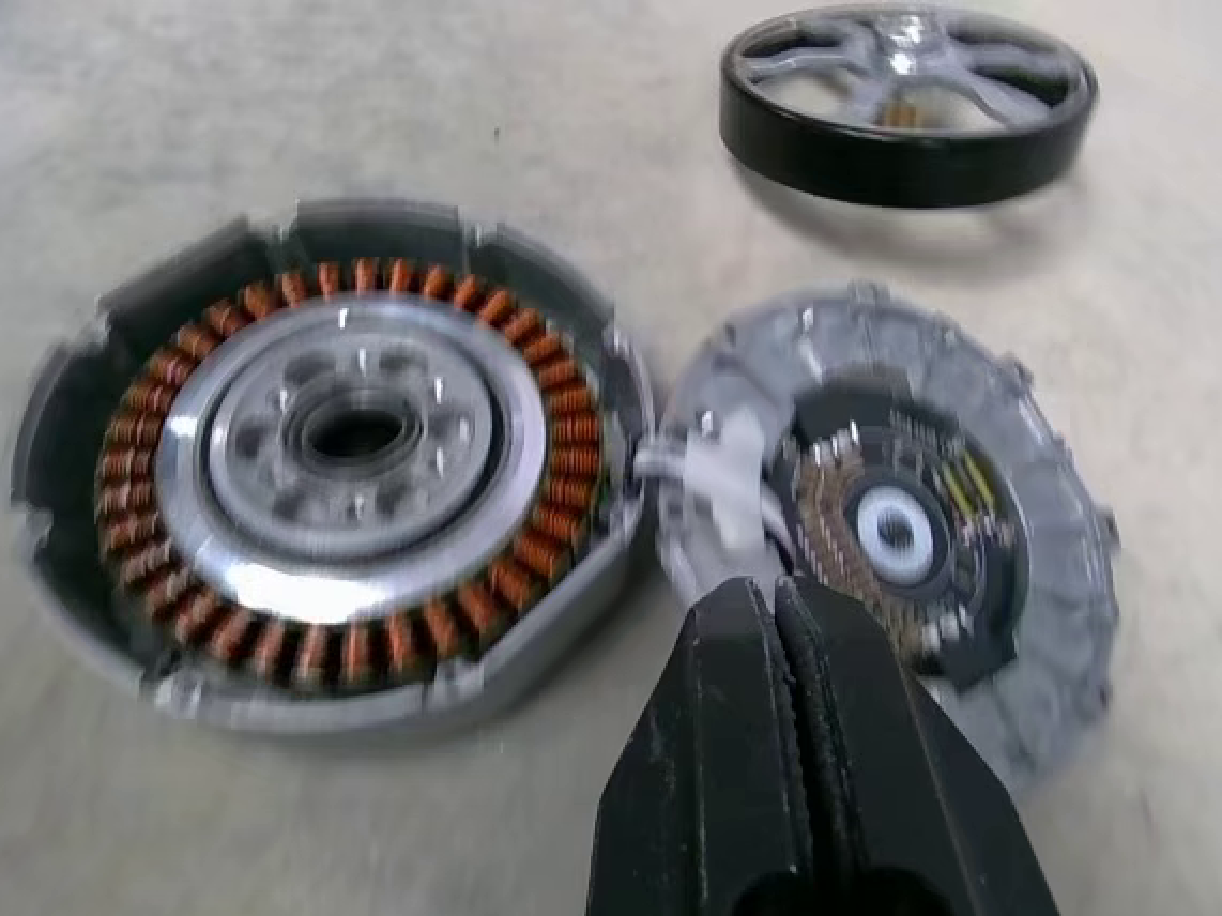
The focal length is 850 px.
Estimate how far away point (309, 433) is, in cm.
12.8
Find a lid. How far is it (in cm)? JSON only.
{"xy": [912, 533], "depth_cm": 14.0}
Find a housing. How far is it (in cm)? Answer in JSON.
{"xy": [334, 452], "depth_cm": 13.1}
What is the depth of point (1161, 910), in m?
0.127
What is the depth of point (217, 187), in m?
0.175
